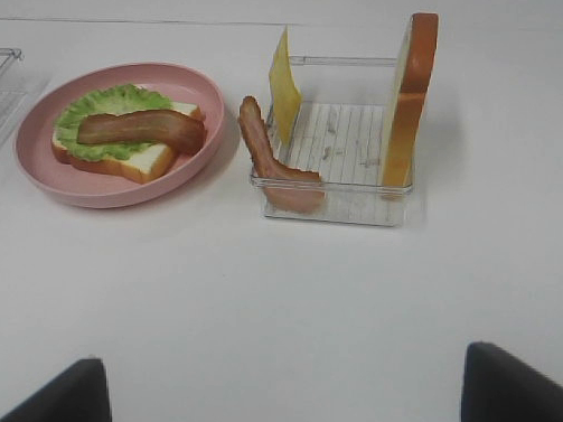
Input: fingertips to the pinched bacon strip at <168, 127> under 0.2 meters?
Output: No.
